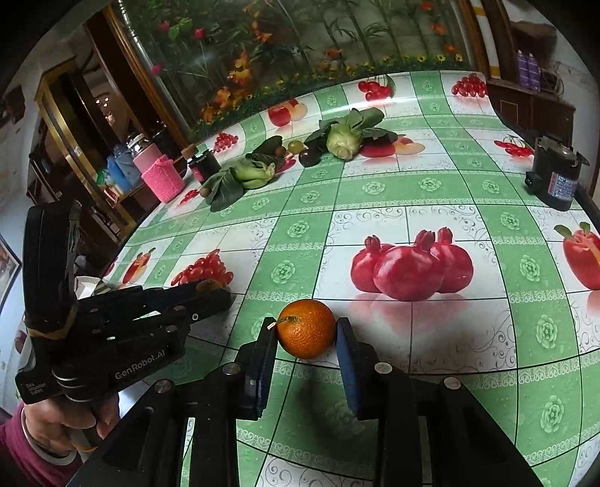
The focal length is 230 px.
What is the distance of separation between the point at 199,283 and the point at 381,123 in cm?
38.2

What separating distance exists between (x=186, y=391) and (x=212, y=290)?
115 mm

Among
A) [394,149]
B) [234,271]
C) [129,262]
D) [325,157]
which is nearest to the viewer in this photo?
[234,271]

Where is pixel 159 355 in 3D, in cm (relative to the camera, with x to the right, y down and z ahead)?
(-7.5, 4.7, 9.9)

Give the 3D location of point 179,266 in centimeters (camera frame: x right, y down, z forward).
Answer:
(-15.3, -0.1, 26.0)

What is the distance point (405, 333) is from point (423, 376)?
0.029 meters

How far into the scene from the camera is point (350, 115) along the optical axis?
0.935 ft

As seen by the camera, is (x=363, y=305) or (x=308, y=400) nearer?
(x=308, y=400)

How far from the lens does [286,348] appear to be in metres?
0.111

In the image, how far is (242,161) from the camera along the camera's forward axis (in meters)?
0.350

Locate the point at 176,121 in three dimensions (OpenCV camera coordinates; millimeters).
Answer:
(-803, -931, 1102)

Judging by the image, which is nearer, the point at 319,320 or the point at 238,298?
the point at 319,320

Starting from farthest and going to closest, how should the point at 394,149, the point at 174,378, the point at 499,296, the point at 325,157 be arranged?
the point at 325,157 → the point at 394,149 → the point at 174,378 → the point at 499,296

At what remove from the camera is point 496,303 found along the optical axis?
0.105 metres

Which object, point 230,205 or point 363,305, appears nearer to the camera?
point 363,305

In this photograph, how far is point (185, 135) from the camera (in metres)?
1.193

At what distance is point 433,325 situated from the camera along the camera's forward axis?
4.60 inches

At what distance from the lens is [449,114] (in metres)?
0.284

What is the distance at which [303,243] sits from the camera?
0.201 metres

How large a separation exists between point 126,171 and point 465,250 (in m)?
1.865

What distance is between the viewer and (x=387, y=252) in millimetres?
163

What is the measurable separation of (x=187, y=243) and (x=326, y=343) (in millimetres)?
260

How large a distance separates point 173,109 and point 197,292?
153.1cm
